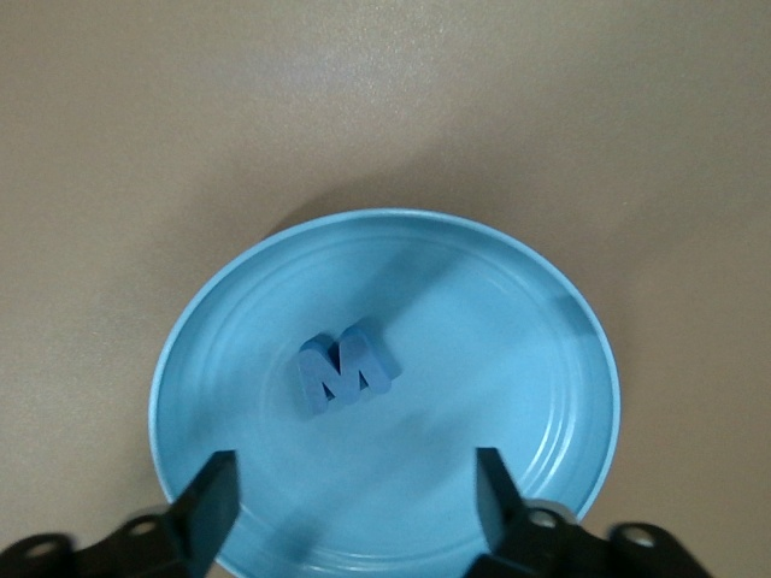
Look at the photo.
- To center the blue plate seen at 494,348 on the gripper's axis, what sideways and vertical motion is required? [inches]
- It's 2.3 inches to the right and 1.1 inches up in the gripper's frame.
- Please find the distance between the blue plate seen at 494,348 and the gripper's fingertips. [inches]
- It's 3.2 inches.
